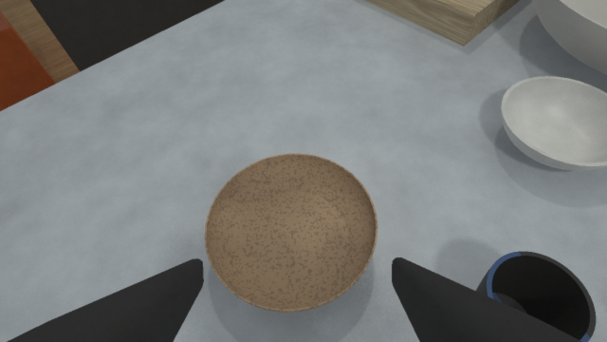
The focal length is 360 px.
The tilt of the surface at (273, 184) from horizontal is 42 degrees.
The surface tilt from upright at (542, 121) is 88 degrees.
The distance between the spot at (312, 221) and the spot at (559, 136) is 0.227 m.
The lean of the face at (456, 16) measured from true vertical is 0 degrees.
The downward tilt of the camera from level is 54 degrees.
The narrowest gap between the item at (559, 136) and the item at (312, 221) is 0.129 m.
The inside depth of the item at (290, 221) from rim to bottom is 0.026 m.
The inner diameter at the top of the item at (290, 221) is 0.115 m.
